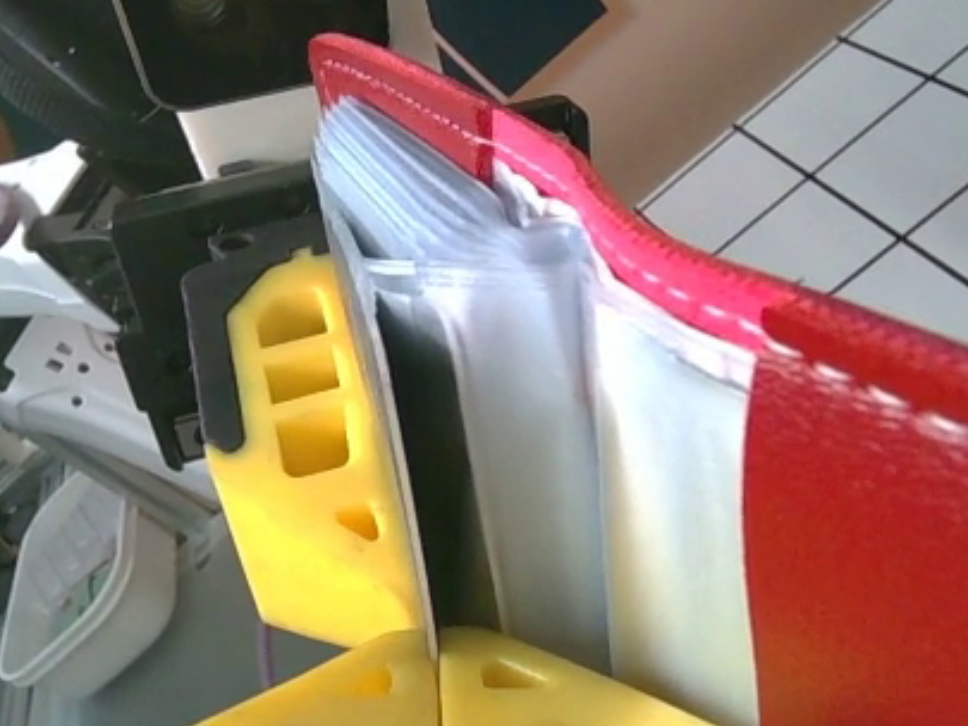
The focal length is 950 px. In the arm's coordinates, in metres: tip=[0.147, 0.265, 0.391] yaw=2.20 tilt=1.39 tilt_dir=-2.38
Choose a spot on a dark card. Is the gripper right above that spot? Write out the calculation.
Dark card: at (414, 445)
Where the gripper would land: below the image
Gap right in the image ≈ 0.011 m
Gap up in the image ≈ 0.013 m
Image right, in the arm's axes = (cos(yaw), sin(yaw)) = (cos(2.20), sin(2.20)) = (-0.589, 0.808)
Image up, in the arm's axes = (-sin(yaw), cos(yaw)) = (-0.808, -0.589)
Move = gap right × image right + gap up × image up = 0.011 × (-0.589, 0.808) + 0.013 × (-0.808, -0.589) = (-0.017, 0.001) m
Target = tip + move = (0.147, 0.265) + (-0.017, 0.001) = (0.130, 0.266) m
Distance to move = √((-0.017)² + 0.001²) = 0.017 m
Lined up (within 0.02 m)? 0.017 < 0.02, so yes
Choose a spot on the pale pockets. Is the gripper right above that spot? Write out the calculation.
Pale pockets: at (543, 397)
Where the gripper would land: below the image
Gap right in the image ≈ 0.026 m
Gap up in the image ≈ 0.006 m
Image right, in the arm's axes = (cos(yaw), sin(yaw)) = (cos(2.20), sin(2.20)) = (-0.589, 0.808)
Image up, in the arm's axes = (-sin(yaw), cos(yaw)) = (-0.808, -0.589)
Move = gap right × image right + gap up × image up = 0.026 × (-0.589, 0.808) + 0.006 × (-0.808, -0.589) = (-0.020, 0.017) m
Target = tip + move = (0.147, 0.265) + (-0.020, 0.017) = (0.127, 0.282) m
Distance to move = √((-0.020)² + 0.017²) = 0.026 m
Lined up (within 0.02 m)? 0.026 ≥ 0.02, so no
